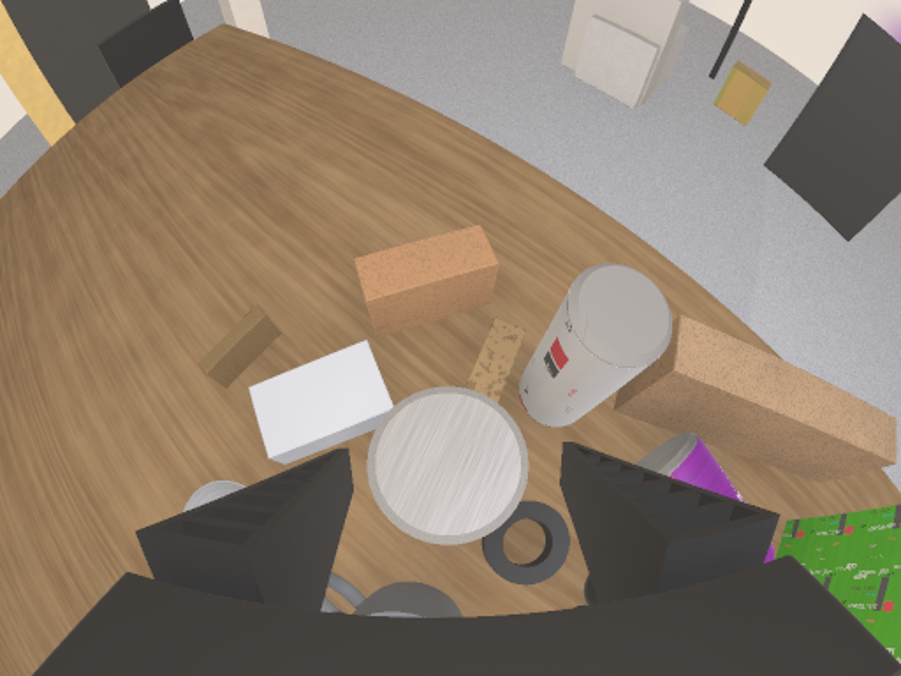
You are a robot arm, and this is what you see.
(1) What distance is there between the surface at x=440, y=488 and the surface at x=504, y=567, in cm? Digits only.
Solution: 12.0
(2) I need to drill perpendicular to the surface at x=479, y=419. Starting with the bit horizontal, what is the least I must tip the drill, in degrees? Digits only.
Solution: 90
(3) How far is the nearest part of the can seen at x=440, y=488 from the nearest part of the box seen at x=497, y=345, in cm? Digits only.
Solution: 1.4
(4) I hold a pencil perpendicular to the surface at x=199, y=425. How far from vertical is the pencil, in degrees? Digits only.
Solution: 0
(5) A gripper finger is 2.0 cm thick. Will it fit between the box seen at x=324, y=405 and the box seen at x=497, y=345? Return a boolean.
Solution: True
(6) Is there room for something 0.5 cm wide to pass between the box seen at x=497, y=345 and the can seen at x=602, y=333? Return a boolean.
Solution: True
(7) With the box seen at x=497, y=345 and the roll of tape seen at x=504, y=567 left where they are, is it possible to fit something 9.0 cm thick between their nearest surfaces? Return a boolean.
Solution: False
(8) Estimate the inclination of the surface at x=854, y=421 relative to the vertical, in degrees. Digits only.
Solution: 90
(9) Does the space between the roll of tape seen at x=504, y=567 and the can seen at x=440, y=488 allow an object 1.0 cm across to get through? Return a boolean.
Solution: False
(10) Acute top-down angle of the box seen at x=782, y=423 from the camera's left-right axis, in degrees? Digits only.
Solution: 21
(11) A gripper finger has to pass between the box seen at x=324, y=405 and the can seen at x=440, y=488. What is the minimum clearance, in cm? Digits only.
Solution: 2.1
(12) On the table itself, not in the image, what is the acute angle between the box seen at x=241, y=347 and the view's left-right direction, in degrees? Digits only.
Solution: 49
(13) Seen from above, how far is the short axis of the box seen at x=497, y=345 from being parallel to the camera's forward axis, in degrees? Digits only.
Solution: 67
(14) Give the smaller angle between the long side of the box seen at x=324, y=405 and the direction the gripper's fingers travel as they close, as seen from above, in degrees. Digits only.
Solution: 23
